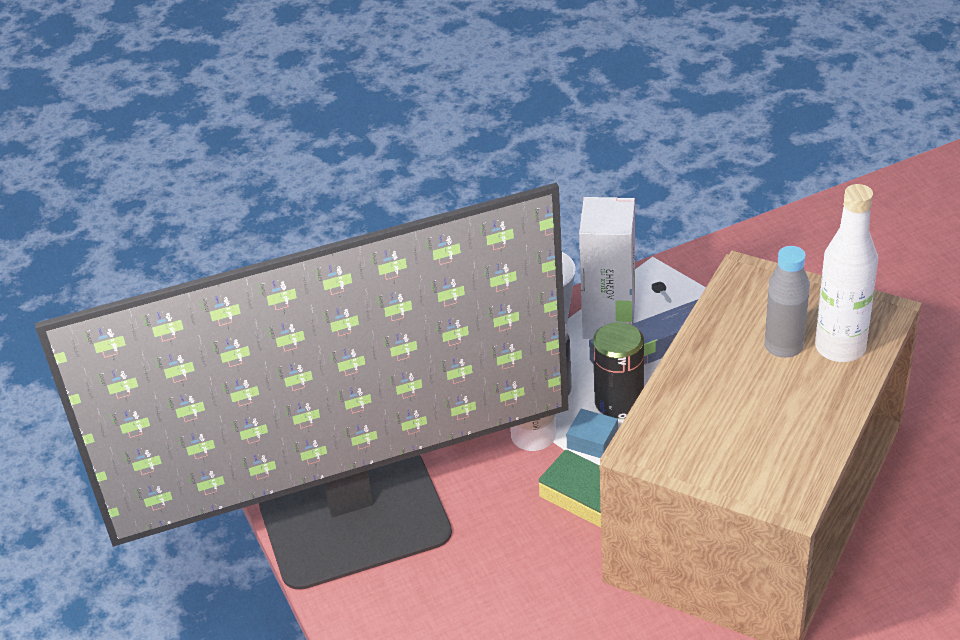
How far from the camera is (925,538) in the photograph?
195.4cm

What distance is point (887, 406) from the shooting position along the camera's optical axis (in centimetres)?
206.6

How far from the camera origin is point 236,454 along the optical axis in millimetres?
1887

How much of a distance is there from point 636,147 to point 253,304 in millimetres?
1983

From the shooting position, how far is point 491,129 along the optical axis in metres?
3.69

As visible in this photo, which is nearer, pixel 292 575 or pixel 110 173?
pixel 292 575

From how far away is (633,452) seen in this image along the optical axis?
180.4cm

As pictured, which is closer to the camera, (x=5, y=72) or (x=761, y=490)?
(x=761, y=490)

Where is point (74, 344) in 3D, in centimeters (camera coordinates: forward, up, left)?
(170.2, -2.6, 43.2)

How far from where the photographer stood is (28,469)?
3.00m

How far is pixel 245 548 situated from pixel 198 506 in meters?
0.93

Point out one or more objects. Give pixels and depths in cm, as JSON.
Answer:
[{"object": "bottle", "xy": [787, 304], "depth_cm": 184.0}, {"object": "monitor", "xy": [320, 383], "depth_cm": 185.8}]

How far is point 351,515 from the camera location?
2029 millimetres

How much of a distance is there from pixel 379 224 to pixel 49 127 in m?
0.92

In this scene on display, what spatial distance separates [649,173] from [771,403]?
173.7cm

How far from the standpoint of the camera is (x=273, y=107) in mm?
3811

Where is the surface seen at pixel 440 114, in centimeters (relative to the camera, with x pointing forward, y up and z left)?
(374.5, 48.1, 9.3)

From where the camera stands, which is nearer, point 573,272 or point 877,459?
point 877,459
